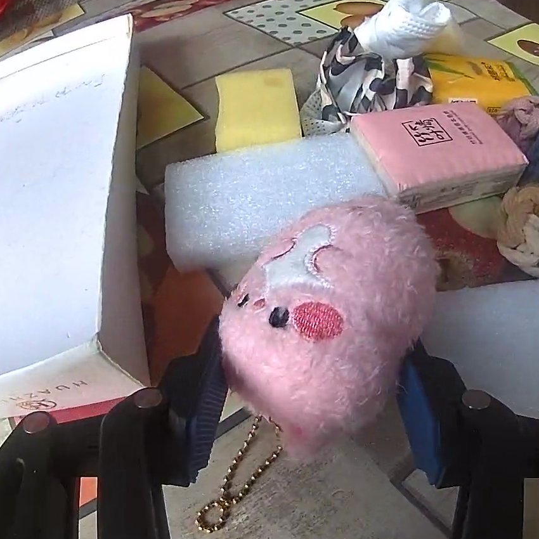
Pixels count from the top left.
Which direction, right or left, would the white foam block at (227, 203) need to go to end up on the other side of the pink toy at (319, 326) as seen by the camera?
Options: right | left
right
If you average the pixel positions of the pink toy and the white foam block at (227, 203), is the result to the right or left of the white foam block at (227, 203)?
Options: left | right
right
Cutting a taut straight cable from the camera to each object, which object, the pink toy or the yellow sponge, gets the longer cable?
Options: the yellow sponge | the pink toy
the yellow sponge
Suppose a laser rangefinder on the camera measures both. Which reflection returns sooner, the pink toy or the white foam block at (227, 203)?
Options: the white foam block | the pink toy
the pink toy
